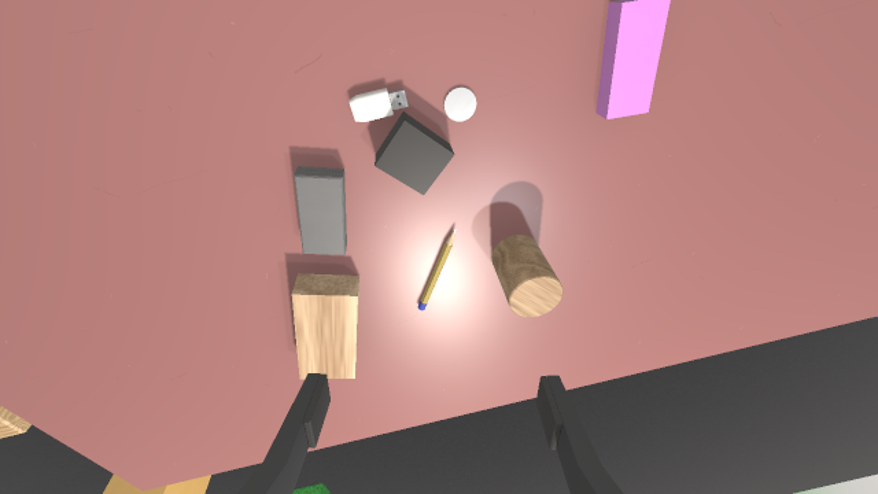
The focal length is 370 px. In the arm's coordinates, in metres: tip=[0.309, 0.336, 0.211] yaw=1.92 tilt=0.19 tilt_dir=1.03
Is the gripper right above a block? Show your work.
Block: at (413, 154)
Where the gripper would land: (405, 162)
Offset right in the picture: about 0.006 m
Offset up in the picture: about 0.006 m
Picture right, in the arm's axes = (cos(yaw), sin(yaw)) = (cos(1.92), sin(1.92)) = (-0.342, 0.940)
Picture up, in the arm's axes = (-sin(yaw), cos(yaw)) = (-0.940, -0.342)
Move = offset right * picture right + offset up * picture up = 0.006 * (-0.342, 0.940) + 0.006 * (-0.940, -0.342) = (-0.008, 0.004) m
Target = tip + move = (0.309, 0.336) + (-0.008, 0.004) = (0.301, 0.340) m
Distance to move = sqrt((-0.008)^2 + 0.004^2) = 0.009 m
Lined up (within 0.02 m)? 0.009 < 0.02, so yes
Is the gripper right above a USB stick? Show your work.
USB stick: at (377, 104)
Where the gripper would land: (405, 162)
Offset right in the picture: about -0.018 m
Offset up in the picture: about 0.038 m
Picture right, in the arm's axes = (cos(yaw), sin(yaw)) = (cos(1.92), sin(1.92)) = (-0.342, 0.940)
Picture up, in the arm's axes = (-sin(yaw), cos(yaw)) = (-0.940, -0.342)
Move = offset right * picture right + offset up * picture up = -0.018 * (-0.342, 0.940) + 0.038 * (-0.940, -0.342) = (-0.030, -0.030) m
Target = tip + move = (0.309, 0.336) + (-0.030, -0.030) = (0.279, 0.306) m
Distance to move = sqrt((-0.030)^2 + (-0.030)^2) = 0.042 m
Lined up (within 0.02 m)? 0.042 >= 0.02, so no
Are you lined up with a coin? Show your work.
Coin: at (460, 103)
Where the gripper would land: (405, 162)
Offset right in the picture: about 0.044 m
Offset up in the picture: about 0.036 m
Picture right, in the arm's axes = (cos(yaw), sin(yaw)) = (cos(1.92), sin(1.92)) = (-0.342, 0.940)
Picture up, in the arm's axes = (-sin(yaw), cos(yaw)) = (-0.940, -0.342)
Move = offset right * picture right + offset up * picture up = 0.044 * (-0.342, 0.940) + 0.036 * (-0.940, -0.342) = (-0.049, 0.029) m
Target = tip + move = (0.309, 0.336) + (-0.049, 0.029) = (0.260, 0.365) m
Distance to move = sqrt((-0.049)^2 + 0.029^2) = 0.057 m
Lined up (within 0.02 m)? 0.057 >= 0.02, so no
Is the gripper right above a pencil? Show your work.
Pencil: at (436, 272)
Where the gripper would land: (405, 162)
Offset right in the picture: about 0.027 m
Offset up in the picture: about -0.122 m
Picture right, in the arm's axes = (cos(yaw), sin(yaw)) = (cos(1.92), sin(1.92)) = (-0.342, 0.940)
Picture up, in the arm's axes = (-sin(yaw), cos(yaw)) = (-0.940, -0.342)
Move = offset right * picture right + offset up * picture up = 0.027 * (-0.342, 0.940) + (-0.122) * (-0.940, -0.342) = (0.105, 0.067) m
Target = tip + move = (0.309, 0.336) + (0.105, 0.067) = (0.414, 0.403) m
Distance to move = sqrt(0.105^2 + 0.067^2) = 0.125 m
Lined up (within 0.02 m)? 0.125 >= 0.02, so no
